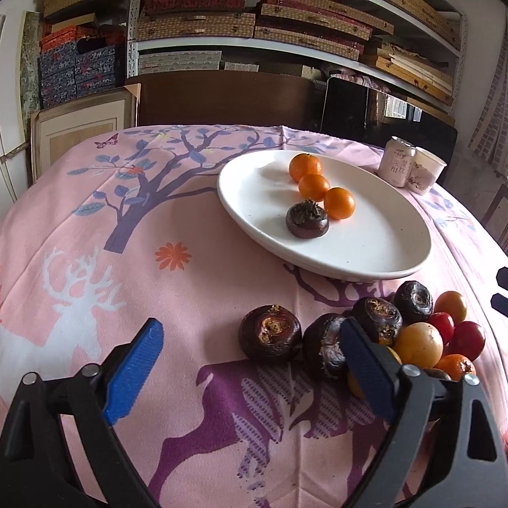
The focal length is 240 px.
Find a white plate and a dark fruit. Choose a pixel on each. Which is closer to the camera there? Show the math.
White plate: pixel (385, 240), depth ≈ 24.8 cm
Dark fruit: pixel (269, 332), depth ≈ 14.3 cm
Compare the depths: 14.3 < 24.8
Closer: dark fruit
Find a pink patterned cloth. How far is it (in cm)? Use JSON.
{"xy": [124, 235], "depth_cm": 21.5}
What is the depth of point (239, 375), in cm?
13.8
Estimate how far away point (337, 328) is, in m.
0.138
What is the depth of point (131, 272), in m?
0.186
